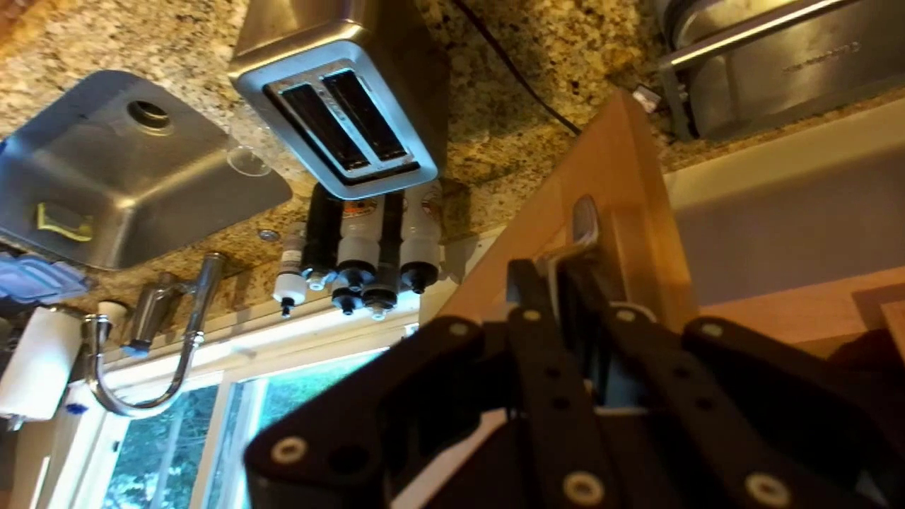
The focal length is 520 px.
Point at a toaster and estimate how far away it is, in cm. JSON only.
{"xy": [337, 64], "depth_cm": 56.6}
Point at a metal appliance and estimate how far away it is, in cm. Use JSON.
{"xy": [778, 59], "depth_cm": 60.4}
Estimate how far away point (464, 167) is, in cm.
100.5
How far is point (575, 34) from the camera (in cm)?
76.0
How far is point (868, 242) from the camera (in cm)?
66.6
